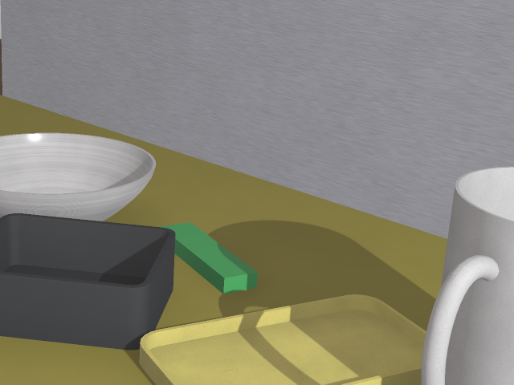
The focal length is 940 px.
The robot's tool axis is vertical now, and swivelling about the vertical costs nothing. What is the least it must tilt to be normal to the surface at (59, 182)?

40°

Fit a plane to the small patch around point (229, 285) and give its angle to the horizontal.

90°

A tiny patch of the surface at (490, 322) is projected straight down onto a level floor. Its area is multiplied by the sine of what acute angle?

1°

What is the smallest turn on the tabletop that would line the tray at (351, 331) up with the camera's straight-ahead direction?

60°

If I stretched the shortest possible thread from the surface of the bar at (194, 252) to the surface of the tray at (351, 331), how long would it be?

4.9 cm

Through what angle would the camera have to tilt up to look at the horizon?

19°

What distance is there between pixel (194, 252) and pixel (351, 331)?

12.9 cm

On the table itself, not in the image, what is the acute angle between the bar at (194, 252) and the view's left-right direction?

60°

